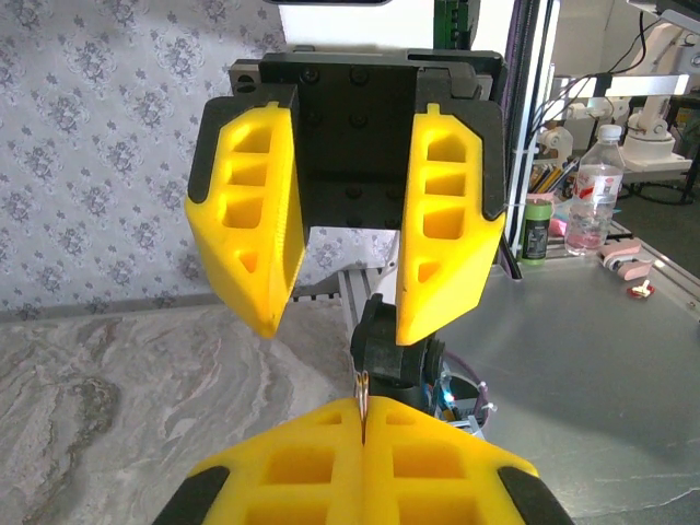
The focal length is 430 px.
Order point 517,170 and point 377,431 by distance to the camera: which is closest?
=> point 377,431
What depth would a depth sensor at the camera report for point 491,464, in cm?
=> roughly 6.4 cm
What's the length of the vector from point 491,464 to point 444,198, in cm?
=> roughly 6.7 cm
